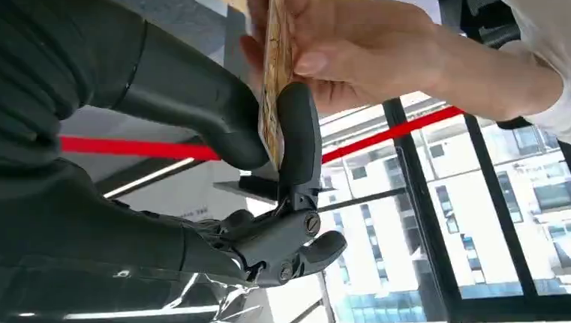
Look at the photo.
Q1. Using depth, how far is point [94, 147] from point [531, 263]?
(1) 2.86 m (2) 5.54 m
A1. 1

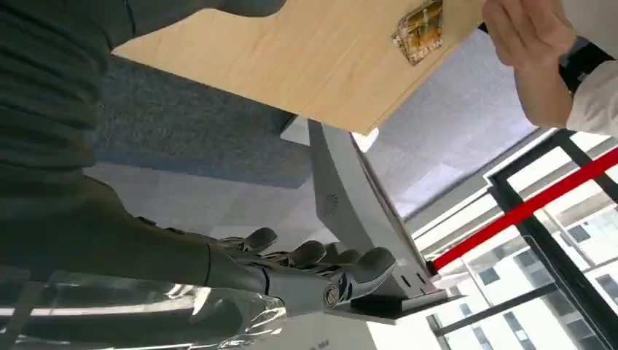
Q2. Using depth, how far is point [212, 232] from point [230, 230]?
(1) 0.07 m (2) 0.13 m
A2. 2

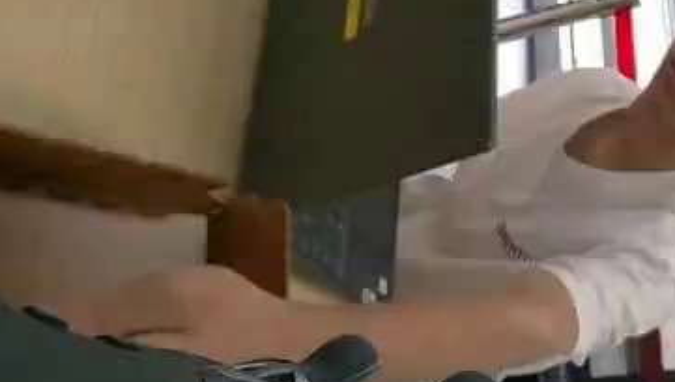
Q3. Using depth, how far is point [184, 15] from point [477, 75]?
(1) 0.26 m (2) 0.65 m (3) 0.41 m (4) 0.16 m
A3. 1

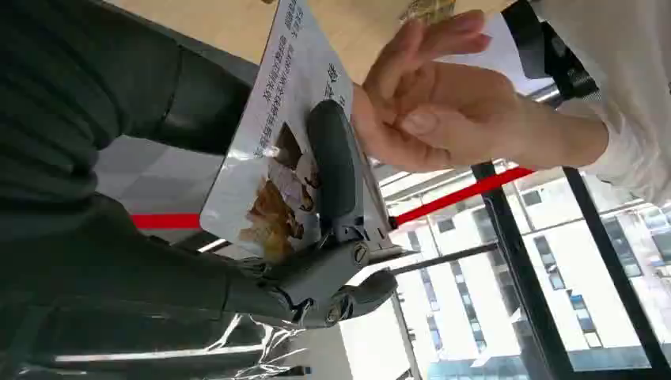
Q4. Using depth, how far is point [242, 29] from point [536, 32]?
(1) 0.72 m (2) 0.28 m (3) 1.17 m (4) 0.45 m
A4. 1

